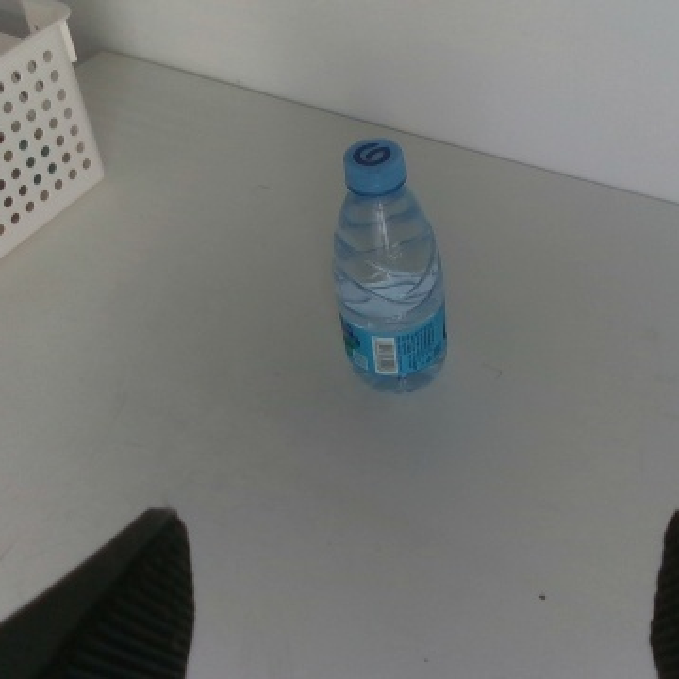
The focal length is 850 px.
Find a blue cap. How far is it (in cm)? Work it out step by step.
Location: (376, 176)
Edges: (346, 170), (402, 163)
Apparent size = sqrt((402 - 346)**2 + (170 - 163)**2) = 56 px
Actual size ~ 2.9 cm
Distance = focal length * actual size / apparent size = 850 * 2.9 / 56 = 44.0 cm
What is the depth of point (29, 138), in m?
0.637
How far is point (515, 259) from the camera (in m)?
0.627
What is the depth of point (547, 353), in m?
0.564
